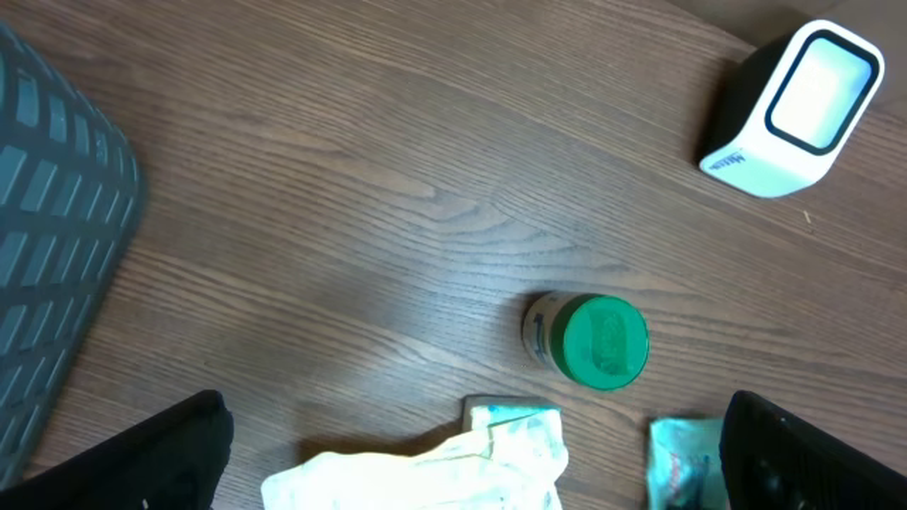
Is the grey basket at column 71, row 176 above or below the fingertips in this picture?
Above.
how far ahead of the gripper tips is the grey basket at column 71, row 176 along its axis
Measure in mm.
146 mm.
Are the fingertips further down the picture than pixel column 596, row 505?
No.
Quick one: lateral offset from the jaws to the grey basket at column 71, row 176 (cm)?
19 cm left.
